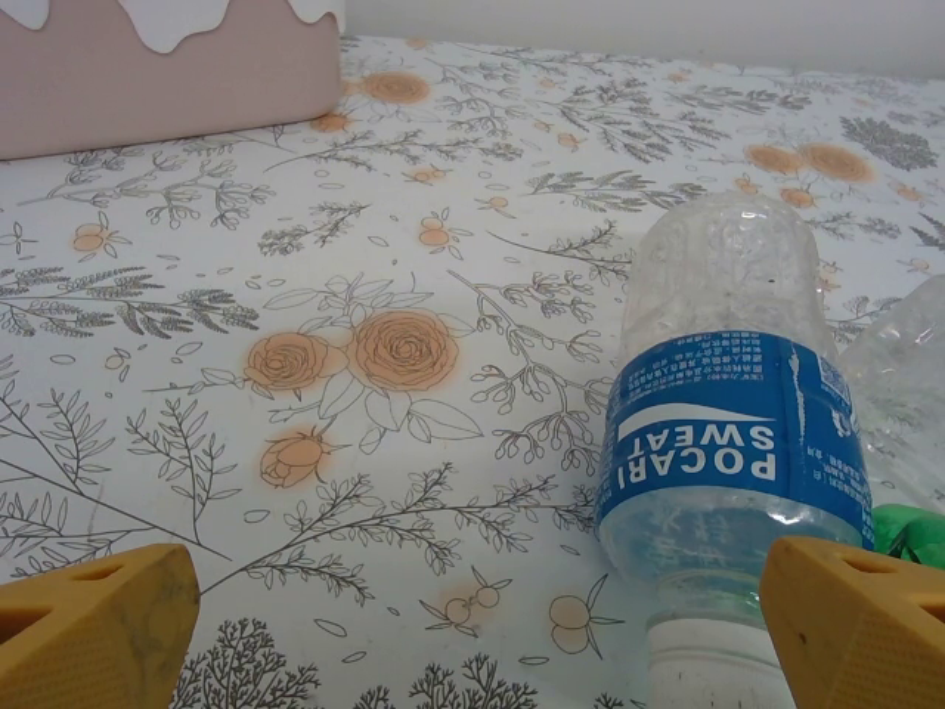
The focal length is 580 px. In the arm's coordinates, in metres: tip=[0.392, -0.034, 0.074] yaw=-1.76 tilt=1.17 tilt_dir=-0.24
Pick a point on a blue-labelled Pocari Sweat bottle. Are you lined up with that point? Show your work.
Blue-labelled Pocari Sweat bottle: pixel (731, 443)
Going straight down, the gripper lands at: (446, 676)
Gap right in the image: about 0.057 m
Gap up in the image: about 0.032 m
Image right, in the arm's axes = (cos(yaw), sin(yaw)) = (cos(-1.76), sin(-1.76)) = (-0.188, -0.982)
Image up, in the arm's axes = (-sin(yaw), cos(yaw)) = (0.982, -0.188)
Move = gap right * image right + gap up * image up = 0.057 * (-0.188, -0.982) + 0.032 * (0.982, -0.188) = (0.021, -0.062) m
Goal = tip + move = (0.392, -0.034) + (0.021, -0.062) = (0.413, -0.096) m
Distance to move = sqrt(0.021^2 + (-0.062)^2) = 0.065 m
Lined up (within 0.02 m)? 0.065 >= 0.02, so no
